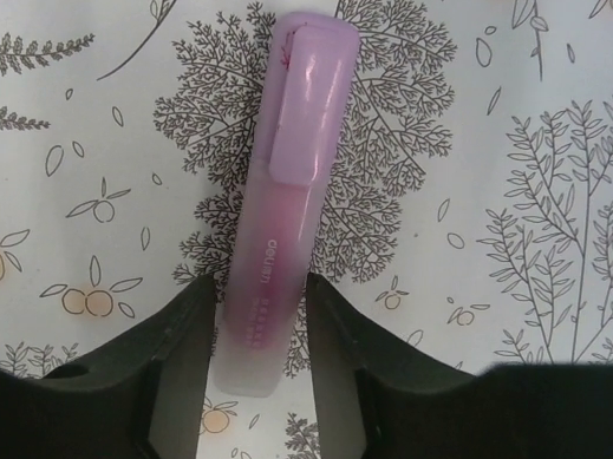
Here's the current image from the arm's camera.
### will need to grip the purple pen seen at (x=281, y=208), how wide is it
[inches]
Approx. 0.9 in.

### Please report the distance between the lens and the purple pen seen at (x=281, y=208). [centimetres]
Approx. 13.1 cm.

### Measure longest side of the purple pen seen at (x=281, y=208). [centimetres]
Approx. 11.8 cm.

